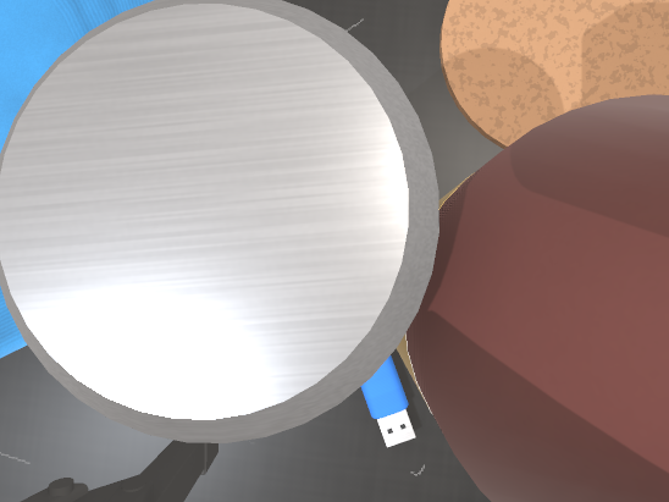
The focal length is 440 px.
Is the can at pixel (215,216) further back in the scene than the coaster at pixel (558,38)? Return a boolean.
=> False
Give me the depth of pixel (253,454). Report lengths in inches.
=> About 7.0 in.
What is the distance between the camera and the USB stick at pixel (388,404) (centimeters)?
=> About 16.9 cm.
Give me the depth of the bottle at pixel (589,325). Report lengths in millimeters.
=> About 38 mm.
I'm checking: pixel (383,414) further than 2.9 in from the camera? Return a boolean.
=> True
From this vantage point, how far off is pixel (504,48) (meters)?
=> About 0.177 m.
